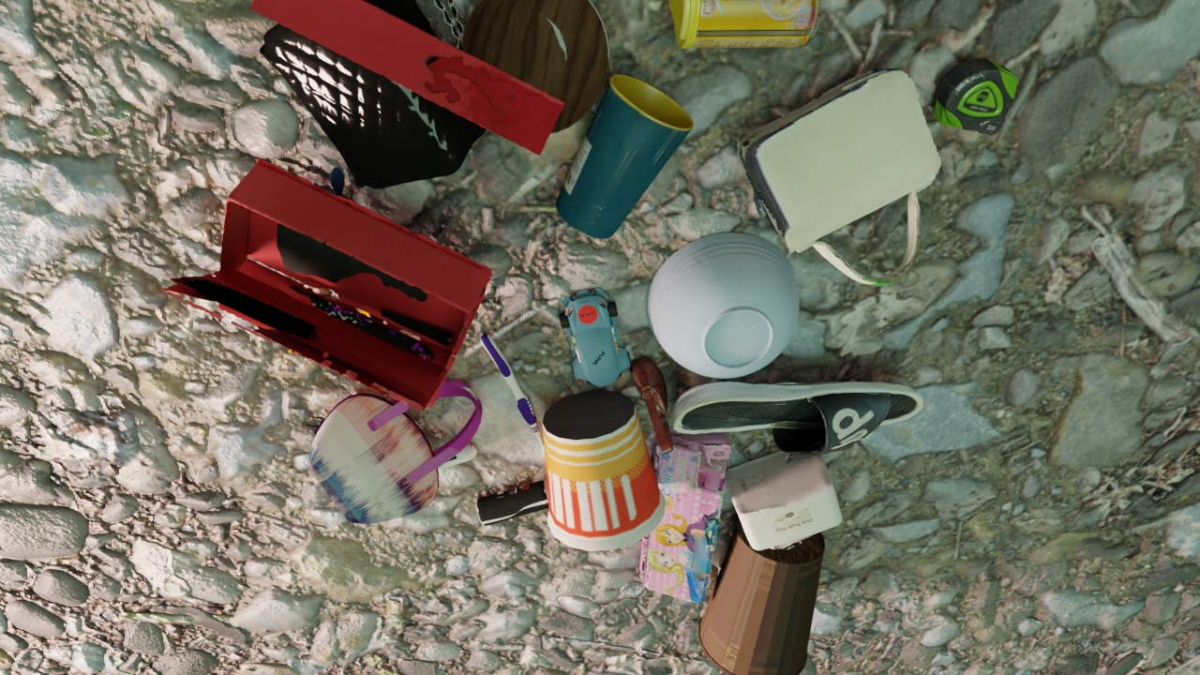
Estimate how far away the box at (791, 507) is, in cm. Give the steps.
Edge pixels: (737, 517), (830, 480)
Real size ≈ 11.0 cm
Size in the image = sqrt((830 - 737)^2 + (517 - 480)^2) = 100 px
Focal length ≈ 860 px
Distance = focal length * real size / size in the image = 860 * 11.0 / 100 = 94.6 cm
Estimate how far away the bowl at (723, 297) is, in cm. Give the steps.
Edge pixels: (646, 305), (799, 305)
Real size ≈ 14.6 cm
Size in the image = 799 - 646 = 153 px
Distance = focal length * real size / size in the image = 860 * 14.6 / 153 = 82.1 cm
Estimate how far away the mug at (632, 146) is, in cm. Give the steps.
Edge pixels: (658, 89), (586, 234)
Real size ≈ 13.7 cm
Size in the image = sqrt((658 - 586)^2 + (234 - 89)^2) = 162 px
Distance = focal length * real size / size in the image = 860 * 13.7 / 162 = 72.7 cm
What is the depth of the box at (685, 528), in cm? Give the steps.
Edge pixels: (694, 436), (667, 595)
Real size ≈ 18.3 cm
Size in the image = sqrt((694 - 667)^2 + (595 - 436)^2) = 161 px
Distance = focal length * real size / size in the image = 860 * 18.3 / 161 = 97.8 cm
